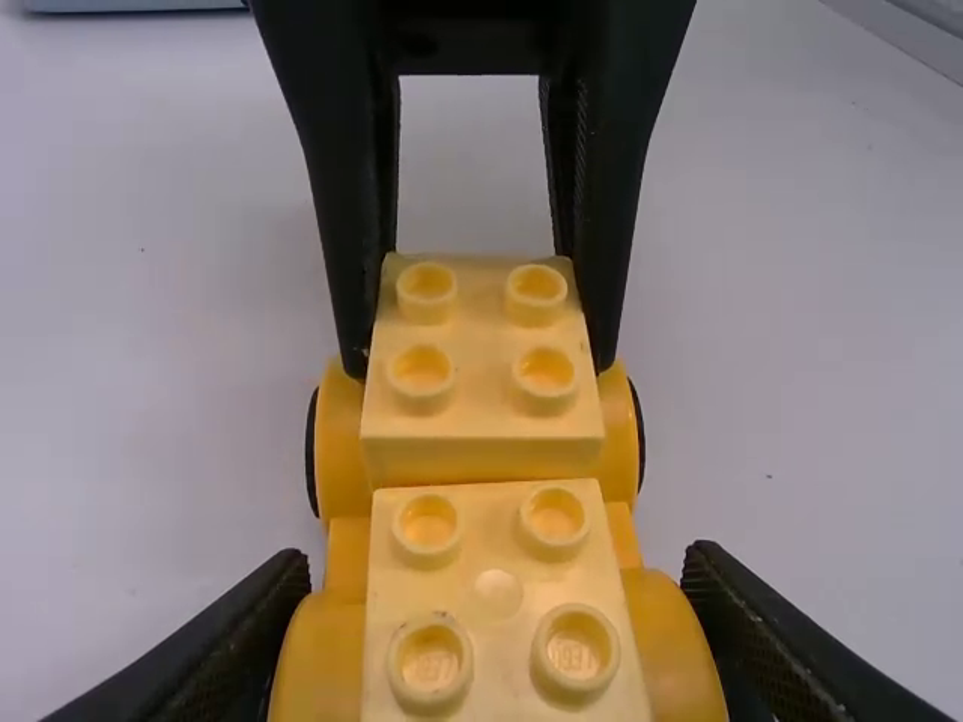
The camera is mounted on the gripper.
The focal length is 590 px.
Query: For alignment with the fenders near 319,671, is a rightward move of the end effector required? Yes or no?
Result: no
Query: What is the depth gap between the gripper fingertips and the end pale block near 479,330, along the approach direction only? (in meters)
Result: 0.017
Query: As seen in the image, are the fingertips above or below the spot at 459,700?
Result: above
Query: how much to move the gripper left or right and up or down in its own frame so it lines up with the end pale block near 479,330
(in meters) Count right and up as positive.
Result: (-0.003, 0.036)
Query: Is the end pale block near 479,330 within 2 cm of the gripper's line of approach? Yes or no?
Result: no
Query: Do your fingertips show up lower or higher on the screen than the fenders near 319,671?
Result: higher
